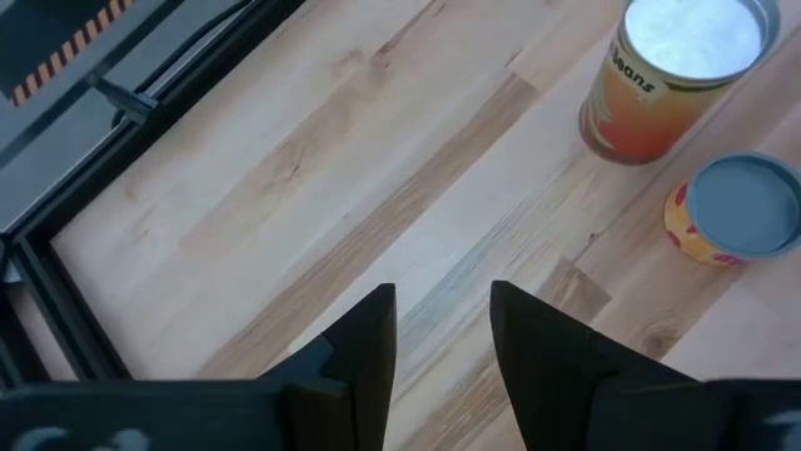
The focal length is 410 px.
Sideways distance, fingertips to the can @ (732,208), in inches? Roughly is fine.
Right 7 inches.
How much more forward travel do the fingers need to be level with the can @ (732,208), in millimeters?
132 millimeters.
